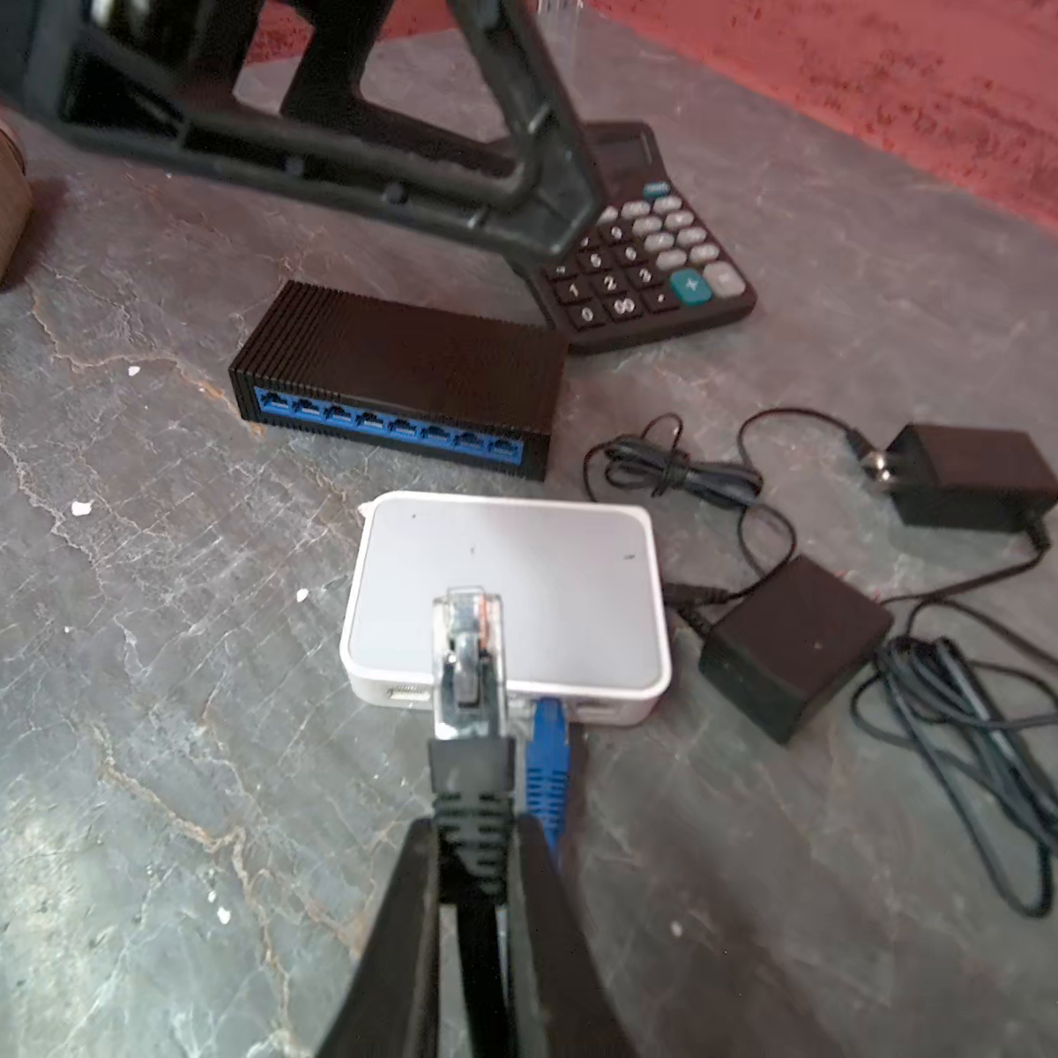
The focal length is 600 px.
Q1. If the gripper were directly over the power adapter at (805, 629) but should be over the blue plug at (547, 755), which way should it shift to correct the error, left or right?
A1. left

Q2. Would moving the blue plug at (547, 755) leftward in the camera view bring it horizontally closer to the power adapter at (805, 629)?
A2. no

